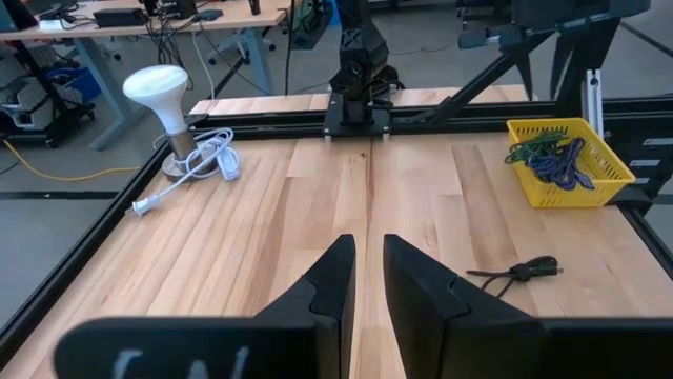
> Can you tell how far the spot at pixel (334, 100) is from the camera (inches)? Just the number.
27.5
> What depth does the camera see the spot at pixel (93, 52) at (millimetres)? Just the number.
2284
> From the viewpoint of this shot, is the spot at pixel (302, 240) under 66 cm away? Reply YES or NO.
YES
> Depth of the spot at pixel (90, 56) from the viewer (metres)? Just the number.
2.269
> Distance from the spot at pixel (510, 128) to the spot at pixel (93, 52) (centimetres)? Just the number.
275.5
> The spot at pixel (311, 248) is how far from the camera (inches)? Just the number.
17.7
